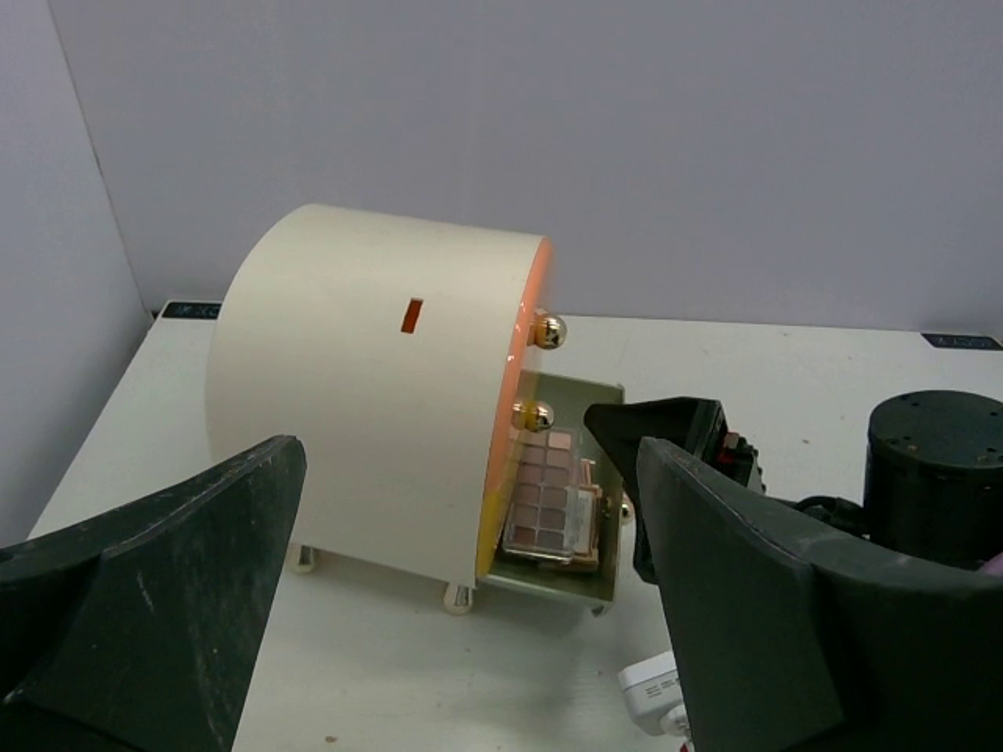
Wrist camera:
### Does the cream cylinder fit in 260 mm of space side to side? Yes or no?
yes

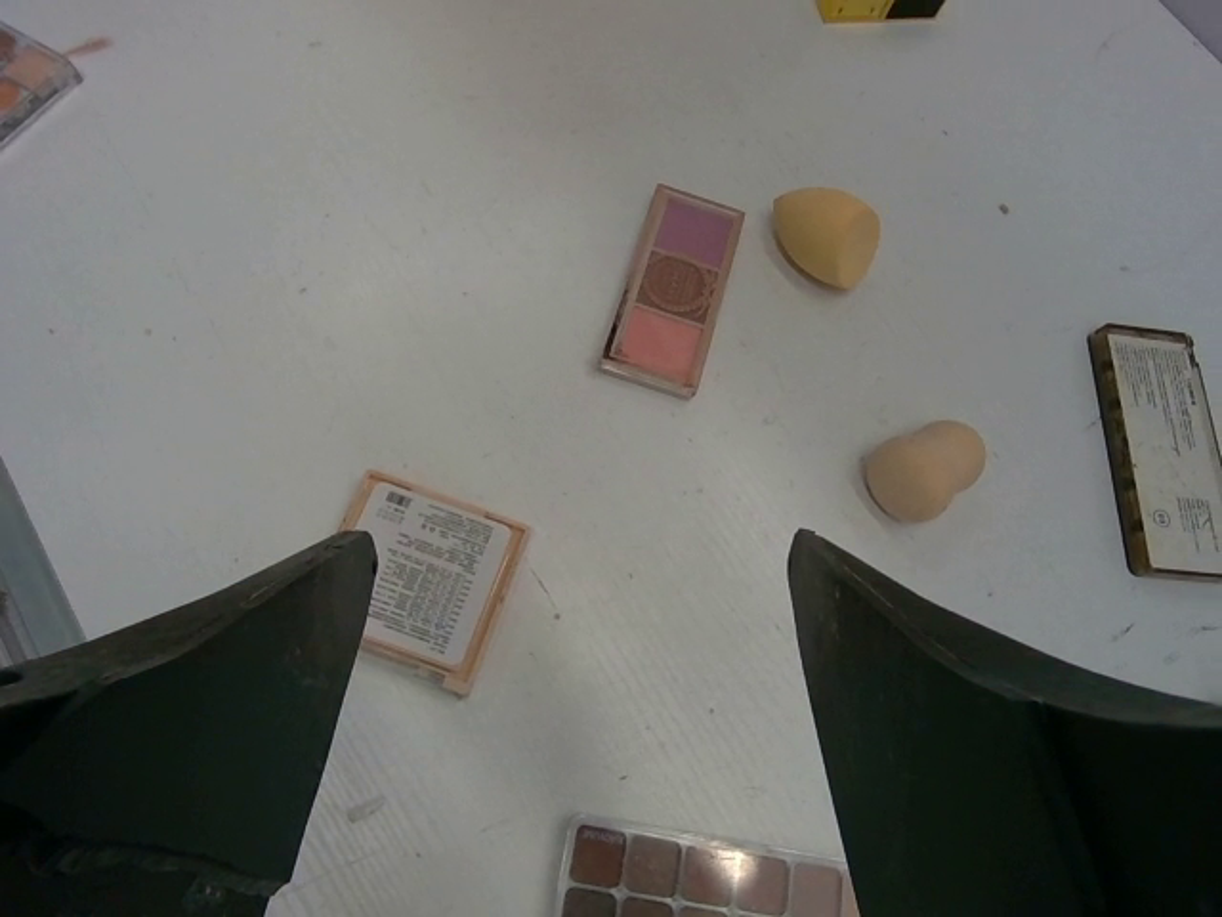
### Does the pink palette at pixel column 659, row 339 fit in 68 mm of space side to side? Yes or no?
yes

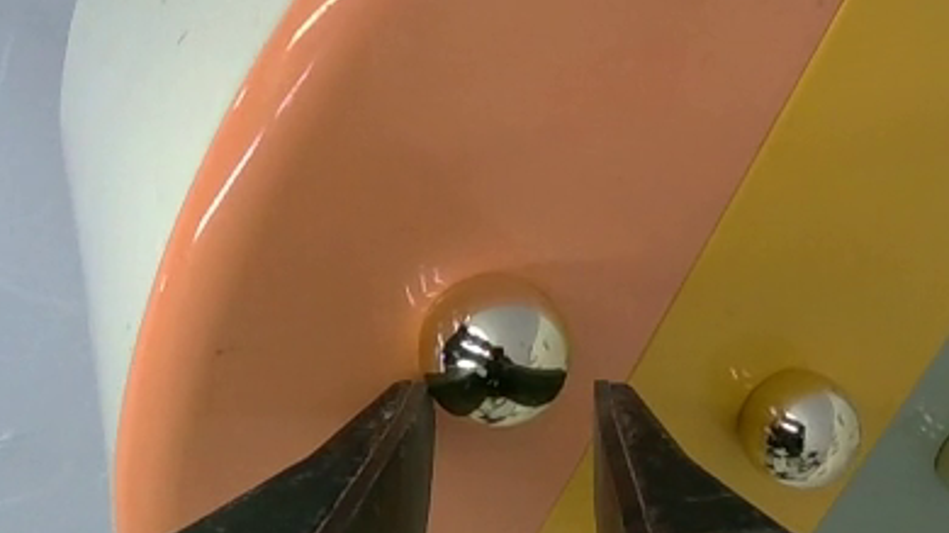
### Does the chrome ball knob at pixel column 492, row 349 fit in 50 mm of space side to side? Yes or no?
yes

